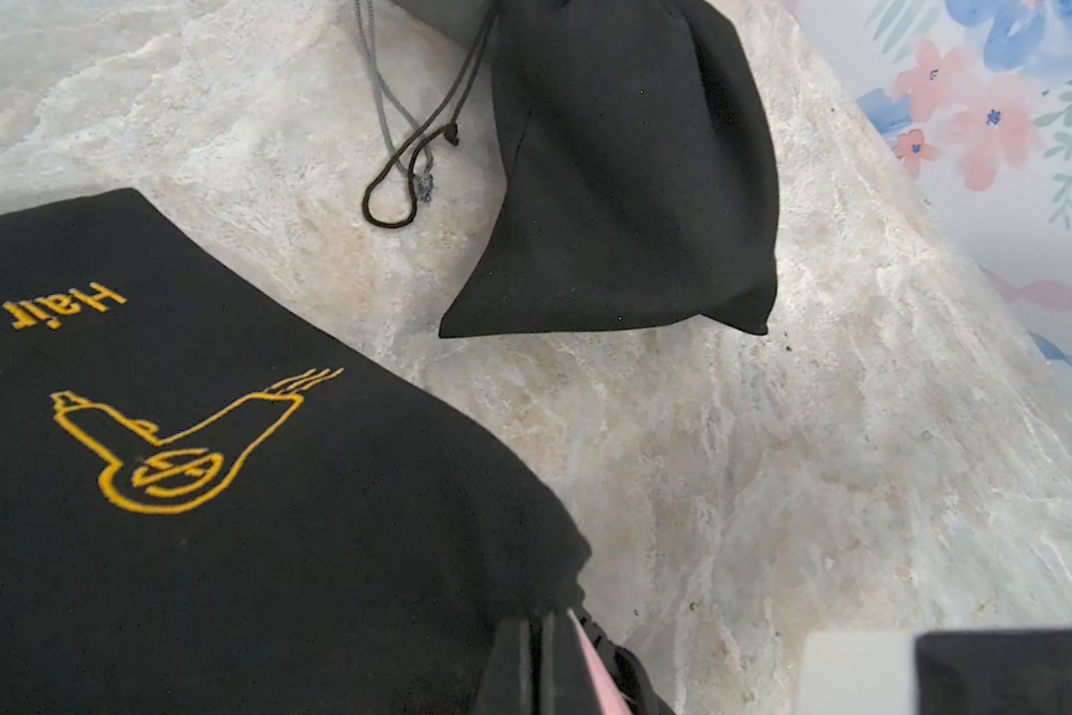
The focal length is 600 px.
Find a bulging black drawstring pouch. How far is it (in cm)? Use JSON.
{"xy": [639, 211], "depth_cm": 28.7}
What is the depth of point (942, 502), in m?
0.404
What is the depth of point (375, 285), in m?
0.319
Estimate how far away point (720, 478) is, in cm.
34.6
